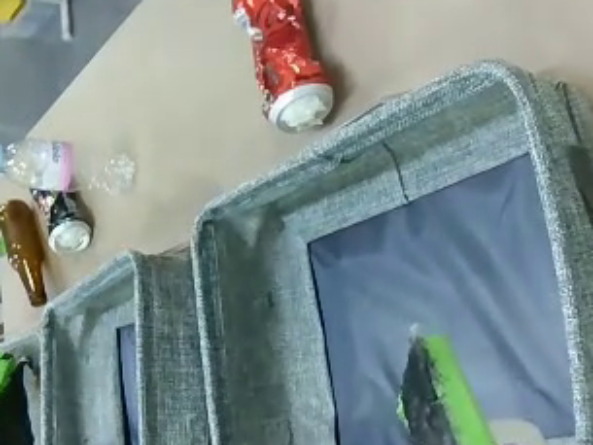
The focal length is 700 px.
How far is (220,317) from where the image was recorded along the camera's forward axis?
0.503 meters

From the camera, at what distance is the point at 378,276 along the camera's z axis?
473 millimetres

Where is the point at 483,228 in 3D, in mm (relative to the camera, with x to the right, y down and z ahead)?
(111, 4, 408)

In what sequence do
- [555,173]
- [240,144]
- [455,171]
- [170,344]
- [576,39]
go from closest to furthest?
[555,173]
[576,39]
[455,171]
[170,344]
[240,144]

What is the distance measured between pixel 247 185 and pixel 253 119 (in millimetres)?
150

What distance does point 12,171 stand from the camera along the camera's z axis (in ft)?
2.366

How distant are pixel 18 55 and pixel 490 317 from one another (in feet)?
11.893

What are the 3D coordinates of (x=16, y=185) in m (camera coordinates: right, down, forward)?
(-0.472, -0.060, 1.123)

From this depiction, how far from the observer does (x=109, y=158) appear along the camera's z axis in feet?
2.731

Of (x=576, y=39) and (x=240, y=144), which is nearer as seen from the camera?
(x=576, y=39)

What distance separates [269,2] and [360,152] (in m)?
0.170

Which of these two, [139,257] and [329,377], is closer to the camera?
[329,377]

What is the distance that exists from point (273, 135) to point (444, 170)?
194 mm

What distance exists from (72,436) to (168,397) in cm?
30.1

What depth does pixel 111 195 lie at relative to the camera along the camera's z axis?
823mm

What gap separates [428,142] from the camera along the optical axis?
42.4cm

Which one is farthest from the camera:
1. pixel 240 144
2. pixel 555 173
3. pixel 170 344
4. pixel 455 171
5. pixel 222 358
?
pixel 240 144

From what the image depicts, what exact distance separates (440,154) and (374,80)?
92 millimetres

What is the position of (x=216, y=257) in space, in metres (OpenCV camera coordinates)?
(-0.058, 0.026, 0.512)

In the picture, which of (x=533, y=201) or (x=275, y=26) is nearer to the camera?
(x=533, y=201)

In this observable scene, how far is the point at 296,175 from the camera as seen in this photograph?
0.453 metres

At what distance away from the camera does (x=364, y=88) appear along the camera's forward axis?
1.634ft

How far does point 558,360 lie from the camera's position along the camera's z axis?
1.200 ft
